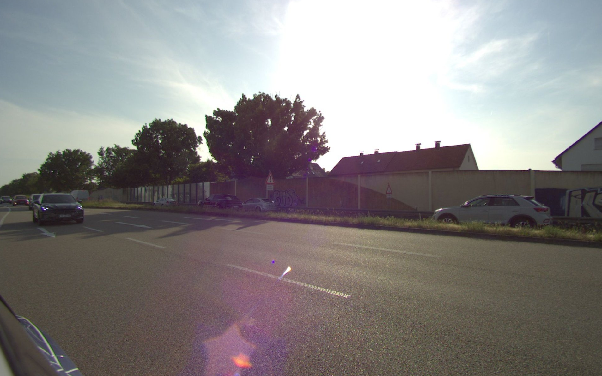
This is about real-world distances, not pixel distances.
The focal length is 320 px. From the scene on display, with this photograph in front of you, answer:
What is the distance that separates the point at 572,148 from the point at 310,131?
29.1 metres

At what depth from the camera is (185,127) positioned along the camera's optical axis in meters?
67.6

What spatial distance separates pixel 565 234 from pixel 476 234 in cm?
222

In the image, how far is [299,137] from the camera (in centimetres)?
3783

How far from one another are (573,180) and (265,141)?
27884 mm

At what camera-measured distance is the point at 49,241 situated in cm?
1021

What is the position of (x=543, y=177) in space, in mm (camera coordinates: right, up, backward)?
(14165, 606, -18626)

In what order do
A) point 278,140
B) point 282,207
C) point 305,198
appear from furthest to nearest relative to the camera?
point 278,140 → point 305,198 → point 282,207

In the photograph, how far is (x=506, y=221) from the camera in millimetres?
11907

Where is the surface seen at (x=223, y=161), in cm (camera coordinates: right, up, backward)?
(-1023, 346, -4132)

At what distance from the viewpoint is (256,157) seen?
3795 centimetres

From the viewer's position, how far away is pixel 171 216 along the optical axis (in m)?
23.8

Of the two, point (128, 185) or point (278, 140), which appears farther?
point (128, 185)

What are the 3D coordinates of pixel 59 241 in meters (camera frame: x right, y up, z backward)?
(-7.92, -1.72, -10.23)

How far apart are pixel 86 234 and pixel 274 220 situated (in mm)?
8412

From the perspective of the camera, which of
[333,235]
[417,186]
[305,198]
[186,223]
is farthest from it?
[305,198]

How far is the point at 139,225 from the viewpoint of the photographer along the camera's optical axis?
1579 centimetres

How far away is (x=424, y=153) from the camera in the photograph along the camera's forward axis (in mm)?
48827

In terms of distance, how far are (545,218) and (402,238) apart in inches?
211

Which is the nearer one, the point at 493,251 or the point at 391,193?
the point at 493,251

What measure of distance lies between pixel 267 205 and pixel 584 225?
20.5 metres

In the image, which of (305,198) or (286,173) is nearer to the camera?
(305,198)

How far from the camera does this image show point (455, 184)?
21874mm
